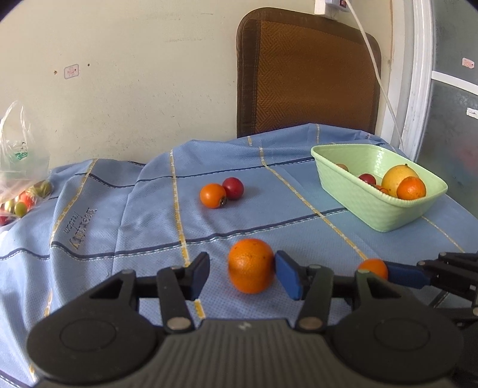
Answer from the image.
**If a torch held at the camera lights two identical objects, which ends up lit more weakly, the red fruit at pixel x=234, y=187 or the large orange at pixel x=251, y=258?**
the red fruit

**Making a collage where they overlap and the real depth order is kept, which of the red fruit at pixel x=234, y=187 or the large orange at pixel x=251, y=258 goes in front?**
the large orange

